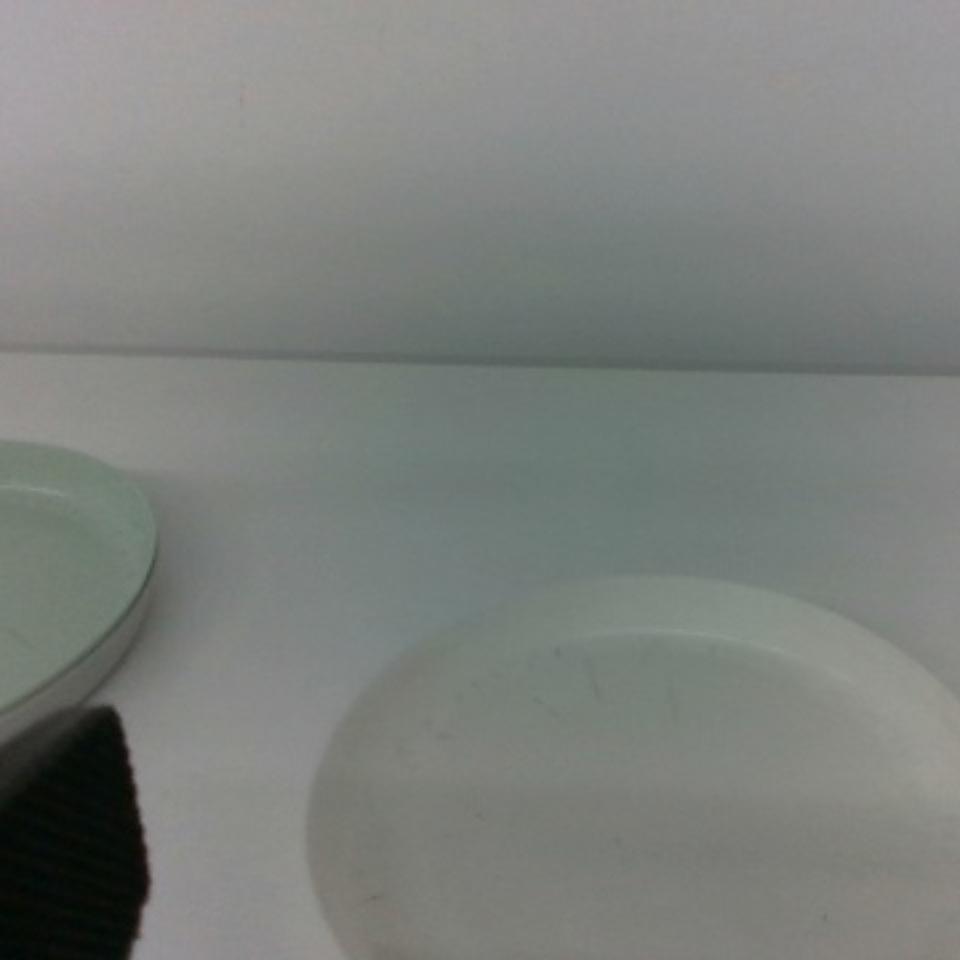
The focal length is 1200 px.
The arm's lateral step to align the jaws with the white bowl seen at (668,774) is 2.1 cm to the right.
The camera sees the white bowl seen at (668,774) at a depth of 35.0 cm.
